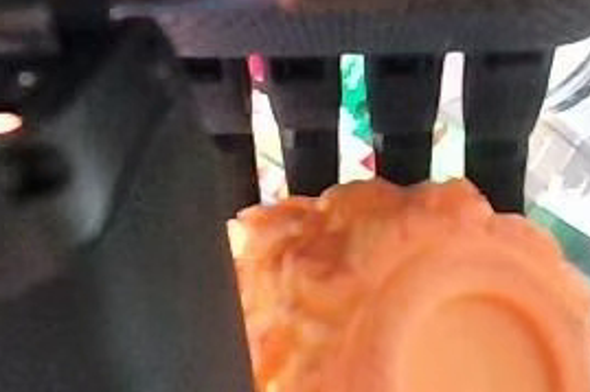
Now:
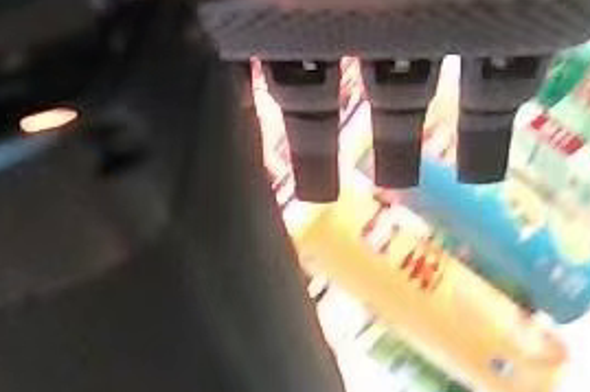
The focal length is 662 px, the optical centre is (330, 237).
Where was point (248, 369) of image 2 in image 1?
on the gripper
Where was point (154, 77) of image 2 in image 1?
on the gripper
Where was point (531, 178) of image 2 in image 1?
hidden
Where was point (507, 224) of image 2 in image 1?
hidden
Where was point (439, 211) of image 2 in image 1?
hidden
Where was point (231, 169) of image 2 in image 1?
on the gripper
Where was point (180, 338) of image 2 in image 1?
on the gripper
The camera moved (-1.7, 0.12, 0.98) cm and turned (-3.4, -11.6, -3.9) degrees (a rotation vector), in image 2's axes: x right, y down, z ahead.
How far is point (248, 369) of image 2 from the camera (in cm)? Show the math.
In image 1: it moves with the camera, so can't triangulate
Depth: about 7.0 cm
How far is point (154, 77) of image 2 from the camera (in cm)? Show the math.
In image 1: it moves with the camera, so can't triangulate
Depth: about 5.7 cm
